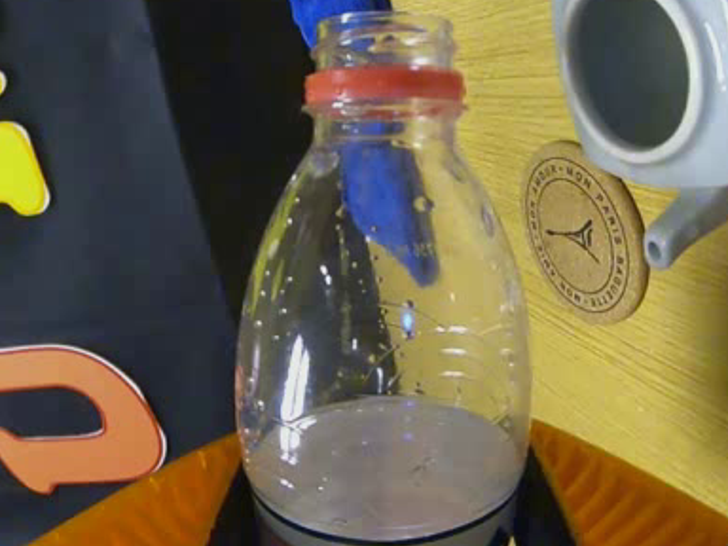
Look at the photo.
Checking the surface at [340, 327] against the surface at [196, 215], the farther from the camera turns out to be the surface at [196, 215].
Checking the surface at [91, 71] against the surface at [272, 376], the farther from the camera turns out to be the surface at [91, 71].
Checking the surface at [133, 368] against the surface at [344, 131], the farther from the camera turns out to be the surface at [133, 368].
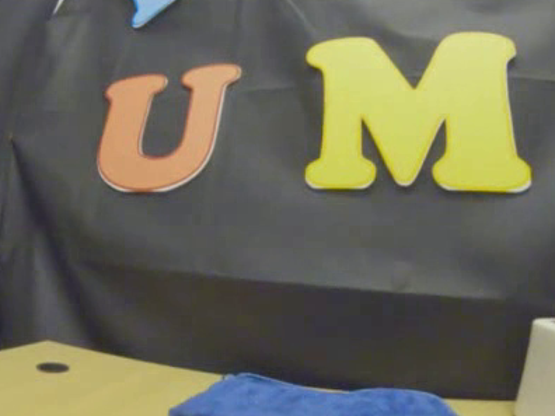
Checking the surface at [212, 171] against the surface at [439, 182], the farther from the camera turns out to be the surface at [212, 171].
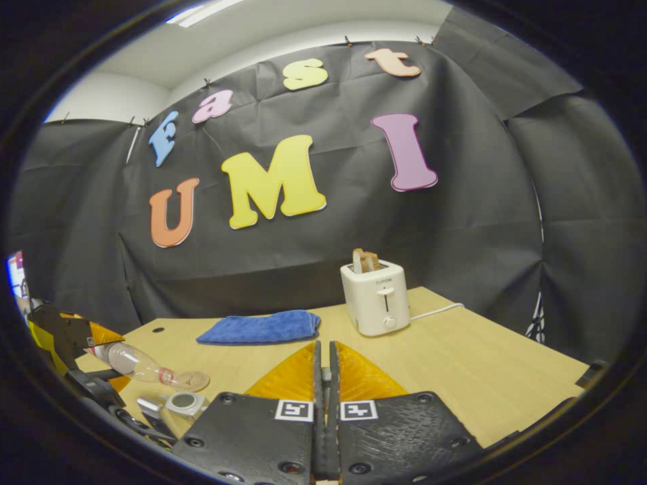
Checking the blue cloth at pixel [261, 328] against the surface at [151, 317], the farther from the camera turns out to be the surface at [151, 317].
